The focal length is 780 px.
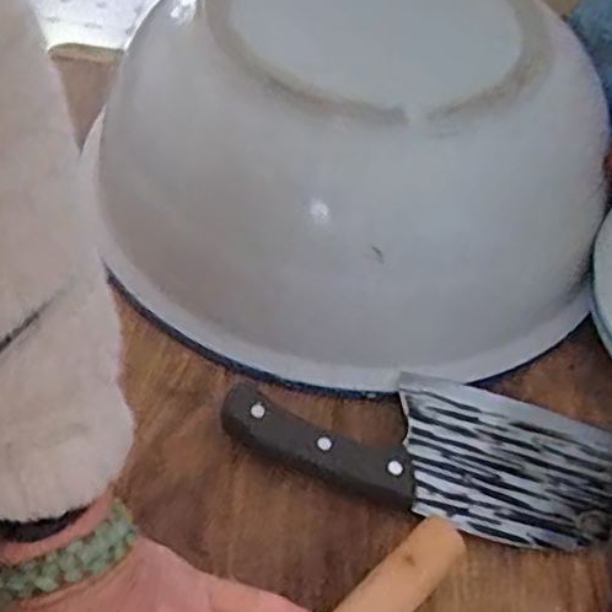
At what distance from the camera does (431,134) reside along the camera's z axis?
0.445 metres

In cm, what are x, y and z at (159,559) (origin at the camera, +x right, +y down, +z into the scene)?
(-7.0, 12.1, 36.5)

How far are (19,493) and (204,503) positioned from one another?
0.133 metres

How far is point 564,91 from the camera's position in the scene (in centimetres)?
47.7

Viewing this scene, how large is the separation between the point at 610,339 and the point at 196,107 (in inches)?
11.16

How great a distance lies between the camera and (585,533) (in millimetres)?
423

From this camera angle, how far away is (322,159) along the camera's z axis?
0.438 metres

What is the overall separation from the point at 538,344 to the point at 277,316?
16.6 cm

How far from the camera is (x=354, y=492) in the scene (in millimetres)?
416

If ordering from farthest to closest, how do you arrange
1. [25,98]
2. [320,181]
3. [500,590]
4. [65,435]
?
1. [320,181]
2. [500,590]
3. [65,435]
4. [25,98]

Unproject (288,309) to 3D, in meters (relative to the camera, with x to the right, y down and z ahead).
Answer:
(-0.011, 0.002, 0.466)

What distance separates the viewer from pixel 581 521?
42.6 cm

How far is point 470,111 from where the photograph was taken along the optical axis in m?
0.456

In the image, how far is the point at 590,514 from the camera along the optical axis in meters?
0.429

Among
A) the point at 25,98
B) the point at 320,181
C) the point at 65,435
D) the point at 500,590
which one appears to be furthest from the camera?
the point at 320,181

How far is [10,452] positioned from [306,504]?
17.3 cm

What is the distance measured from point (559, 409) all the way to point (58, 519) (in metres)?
0.302

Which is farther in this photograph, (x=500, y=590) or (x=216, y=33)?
(x=216, y=33)

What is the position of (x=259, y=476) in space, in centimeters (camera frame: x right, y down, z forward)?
(-2.5, 9.3, 42.3)

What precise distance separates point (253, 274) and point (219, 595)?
0.188m

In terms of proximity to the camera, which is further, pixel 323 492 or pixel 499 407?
pixel 499 407

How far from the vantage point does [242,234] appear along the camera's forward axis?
0.458m

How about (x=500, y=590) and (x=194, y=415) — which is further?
(x=194, y=415)
